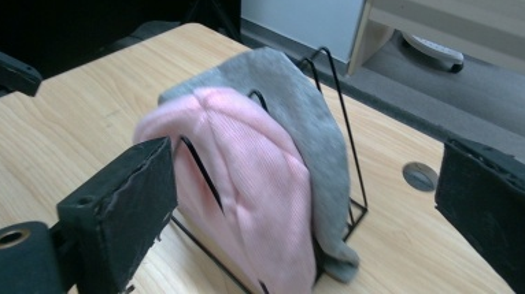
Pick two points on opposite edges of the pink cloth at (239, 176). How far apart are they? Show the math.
Actual span ≈ 14.5 cm
Edges: (166, 102), (313, 252)
Apparent span = sqrt((313 - 166)^2 + (252 - 102)^2) = 210 px
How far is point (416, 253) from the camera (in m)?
0.319
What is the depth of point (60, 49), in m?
1.262
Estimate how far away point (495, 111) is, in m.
1.436
